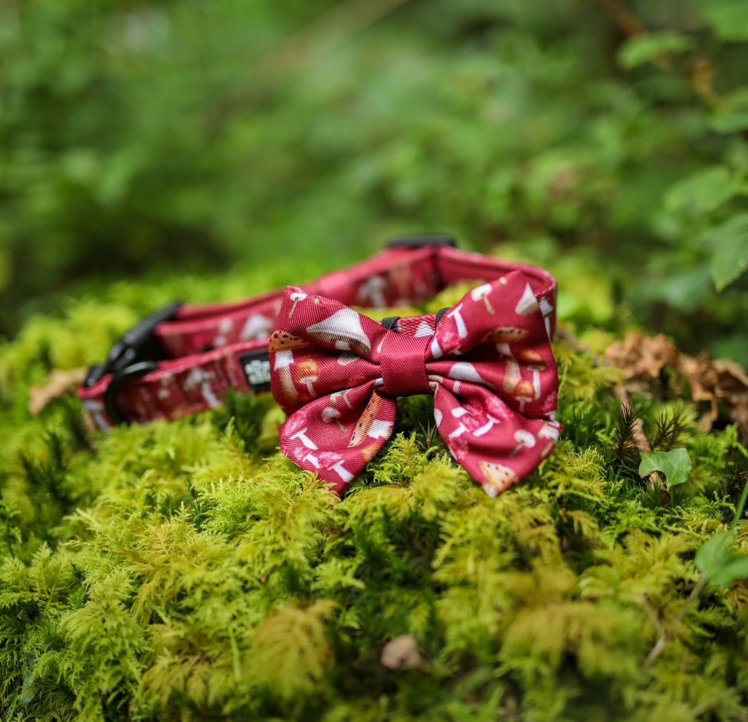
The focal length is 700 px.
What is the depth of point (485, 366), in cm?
23.8
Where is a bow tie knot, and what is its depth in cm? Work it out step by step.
Position in the image: (404, 364)
Edges: (400, 333), (408, 395)
Size in the image = √((408 − 400)² + (395 − 333)²) = 63 px
Real size ≈ 2.1 cm
Depth = focal length × real size / size in the image = 700 × 2.1 / 63 = 23.3 cm
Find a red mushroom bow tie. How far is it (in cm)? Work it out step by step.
Position in the image: (413, 360)
Edges: (272, 380), (557, 383)
Size in the image = √((557 − 272)² + (383 − 380)²) = 285 px
Real size ≈ 9.8 cm
Depth = focal length × real size / size in the image = 700 × 9.8 / 285 = 24.1 cm
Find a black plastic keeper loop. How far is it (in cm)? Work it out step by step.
Position in the image: (422, 241)
Edges: (387, 244), (455, 241)
Size in the image = √((455 − 387)² + (244 − 241)²) = 68 px
Real size ≈ 3.5 cm
Depth = focal length × real size / size in the image = 700 × 3.5 / 68 = 36.0 cm
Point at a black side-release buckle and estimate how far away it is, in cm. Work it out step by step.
Position in the image: (134, 347)
Edges: (84, 385), (183, 302)
Size in the image = √((183 − 84)² + (385 − 302)²) = 129 px
Real size ≈ 5.9 cm
Depth = focal length × real size / size in the image = 700 × 5.9 / 129 = 32.0 cm
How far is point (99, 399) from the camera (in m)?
0.30
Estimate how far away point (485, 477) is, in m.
0.23
